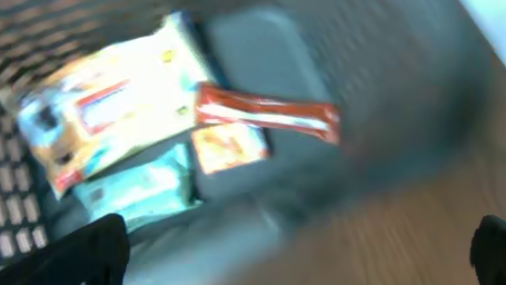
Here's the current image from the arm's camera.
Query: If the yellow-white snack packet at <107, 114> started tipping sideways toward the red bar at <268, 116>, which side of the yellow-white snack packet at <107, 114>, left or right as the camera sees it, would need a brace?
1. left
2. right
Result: 2. right
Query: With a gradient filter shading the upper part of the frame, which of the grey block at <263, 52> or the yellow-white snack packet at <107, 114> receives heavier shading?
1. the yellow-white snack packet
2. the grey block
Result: 2. the grey block
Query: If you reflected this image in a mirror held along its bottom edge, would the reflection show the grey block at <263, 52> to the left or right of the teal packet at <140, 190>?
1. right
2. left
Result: 1. right
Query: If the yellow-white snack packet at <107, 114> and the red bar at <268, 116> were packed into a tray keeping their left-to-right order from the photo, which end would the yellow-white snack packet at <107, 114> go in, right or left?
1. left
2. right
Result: 1. left
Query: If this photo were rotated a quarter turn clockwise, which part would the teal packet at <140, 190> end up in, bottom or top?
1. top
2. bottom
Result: 1. top
